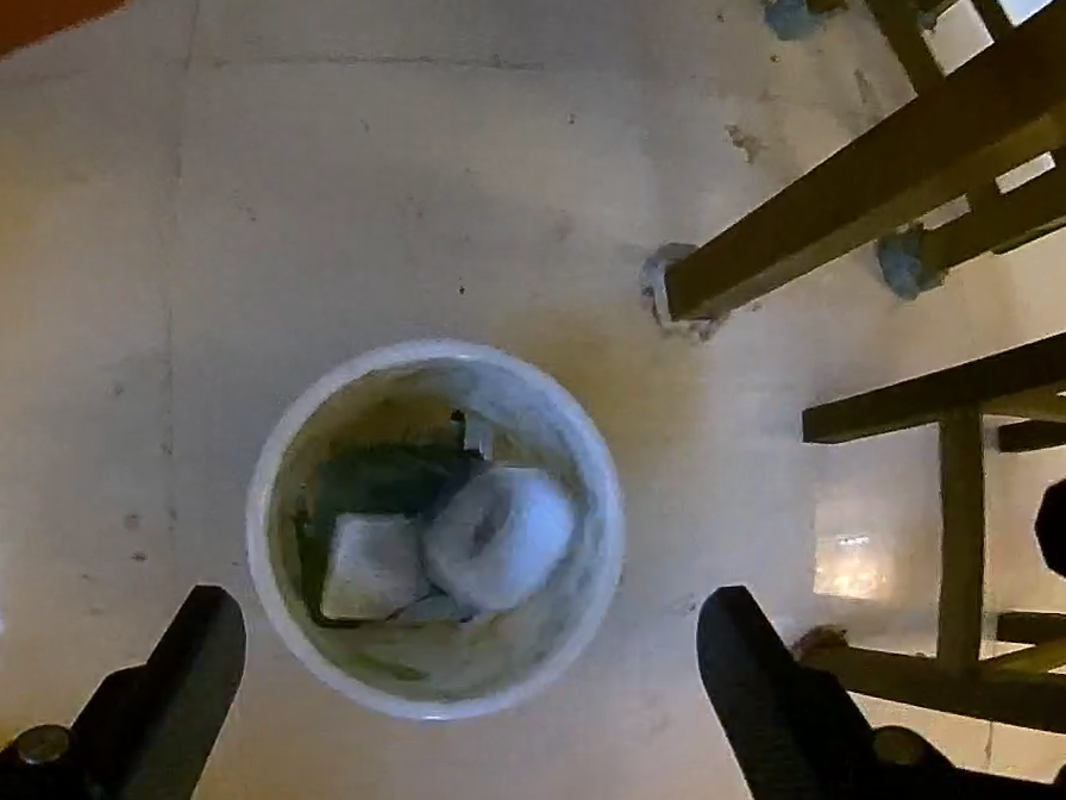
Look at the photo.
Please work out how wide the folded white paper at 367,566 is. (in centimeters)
Somewhere near 4.9 centimeters.
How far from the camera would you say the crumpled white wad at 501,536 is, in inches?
Its depth is about 14.2 inches.
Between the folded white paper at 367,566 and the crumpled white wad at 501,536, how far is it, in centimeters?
Approximately 6.8 centimeters.
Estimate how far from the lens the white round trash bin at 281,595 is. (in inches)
The camera is 12.5 inches from the white round trash bin at 281,595.
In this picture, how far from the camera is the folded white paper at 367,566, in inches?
Its depth is about 13.9 inches.
